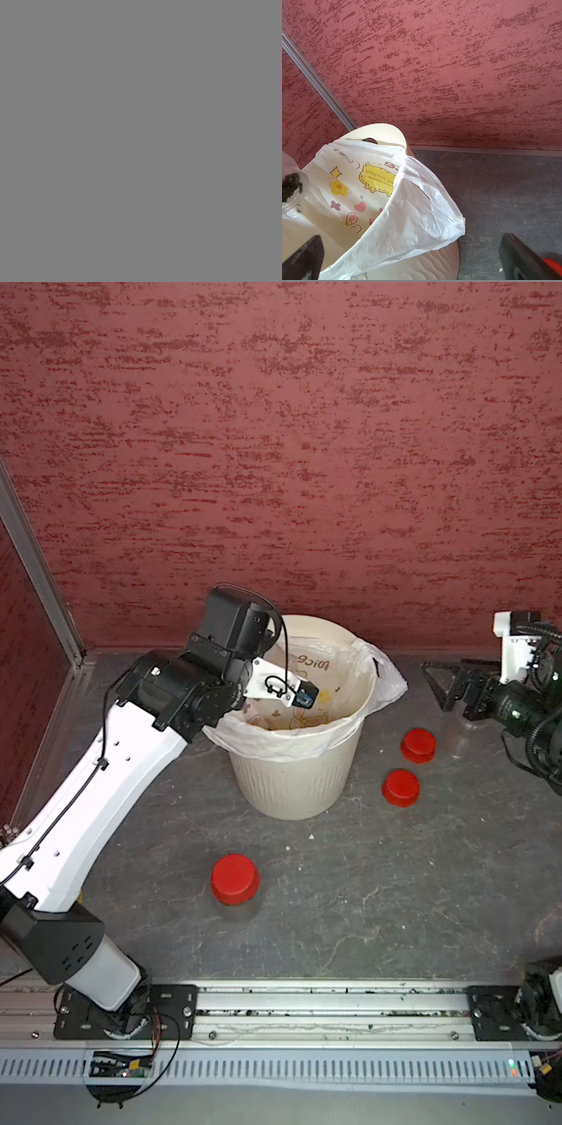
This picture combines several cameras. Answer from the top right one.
side shift to align with the white printed bag seen at 407,199: 0.005 meters left
the white printed bag seen at 407,199 depth along approach from the fingertips: 0.096 meters
